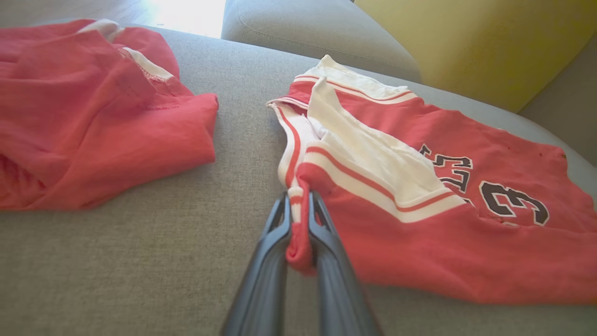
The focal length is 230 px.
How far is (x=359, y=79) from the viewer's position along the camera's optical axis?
30.2 cm

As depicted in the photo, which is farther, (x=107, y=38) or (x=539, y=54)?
(x=539, y=54)

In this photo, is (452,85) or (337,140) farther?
(452,85)

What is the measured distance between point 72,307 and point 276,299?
109mm

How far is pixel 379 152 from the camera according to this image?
18.4cm

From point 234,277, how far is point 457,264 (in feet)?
0.469

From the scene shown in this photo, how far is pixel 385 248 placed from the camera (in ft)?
0.434

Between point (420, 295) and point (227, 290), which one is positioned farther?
point (420, 295)

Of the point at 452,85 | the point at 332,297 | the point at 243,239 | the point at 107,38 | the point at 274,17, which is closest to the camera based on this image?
the point at 332,297

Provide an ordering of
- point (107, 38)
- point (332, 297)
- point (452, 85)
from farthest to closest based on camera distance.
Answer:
point (452, 85) → point (107, 38) → point (332, 297)

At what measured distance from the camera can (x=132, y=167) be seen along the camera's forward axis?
123mm

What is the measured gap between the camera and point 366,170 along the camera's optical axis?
0.129m

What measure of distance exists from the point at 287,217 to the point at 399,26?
1070mm

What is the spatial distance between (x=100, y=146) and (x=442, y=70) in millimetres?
812

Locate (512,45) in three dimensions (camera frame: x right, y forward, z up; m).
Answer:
(0.551, 0.557, 0.340)

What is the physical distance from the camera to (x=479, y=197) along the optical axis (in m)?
0.210

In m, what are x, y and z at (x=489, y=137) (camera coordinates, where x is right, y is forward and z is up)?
(0.245, 0.285, 0.051)

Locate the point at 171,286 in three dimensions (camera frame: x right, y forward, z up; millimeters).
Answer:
(-65, 115, -56)

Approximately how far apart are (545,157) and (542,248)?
21.1 centimetres

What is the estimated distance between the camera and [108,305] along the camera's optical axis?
0.103 m

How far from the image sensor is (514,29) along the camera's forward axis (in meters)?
0.533

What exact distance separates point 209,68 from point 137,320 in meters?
0.238

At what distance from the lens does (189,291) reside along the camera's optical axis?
4.56 inches
